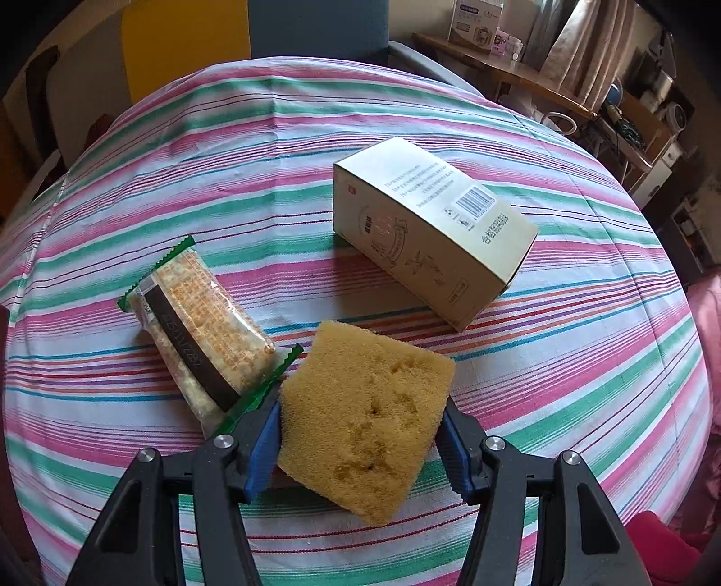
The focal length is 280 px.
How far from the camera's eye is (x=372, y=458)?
8.7 cm

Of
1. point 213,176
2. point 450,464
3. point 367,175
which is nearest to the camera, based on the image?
point 450,464

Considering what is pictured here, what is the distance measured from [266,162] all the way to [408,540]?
0.264 metres

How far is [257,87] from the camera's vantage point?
0.671 feet

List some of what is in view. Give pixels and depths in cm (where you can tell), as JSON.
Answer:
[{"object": "white box", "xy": [475, 20]}, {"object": "yellow sponge", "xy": [365, 418], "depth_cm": 9.3}, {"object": "wooden side table", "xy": [508, 67]}, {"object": "cracker packet", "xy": [203, 329], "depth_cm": 11.0}]

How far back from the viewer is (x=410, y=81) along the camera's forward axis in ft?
0.837

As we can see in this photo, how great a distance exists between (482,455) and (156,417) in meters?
0.149

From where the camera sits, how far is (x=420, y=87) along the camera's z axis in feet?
0.836

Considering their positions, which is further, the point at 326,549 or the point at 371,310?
the point at 371,310

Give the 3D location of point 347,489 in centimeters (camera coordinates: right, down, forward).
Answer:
(-0.4, 6.1, 8.3)

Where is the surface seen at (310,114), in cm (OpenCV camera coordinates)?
(-4.7, -20.0, 22.1)

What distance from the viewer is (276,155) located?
195mm

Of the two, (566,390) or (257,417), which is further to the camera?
(566,390)

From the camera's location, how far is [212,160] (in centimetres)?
19.2

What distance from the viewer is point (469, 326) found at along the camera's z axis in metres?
0.143

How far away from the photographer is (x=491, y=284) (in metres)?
0.101

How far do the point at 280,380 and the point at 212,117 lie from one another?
0.270 metres

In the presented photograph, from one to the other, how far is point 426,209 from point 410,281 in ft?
0.141
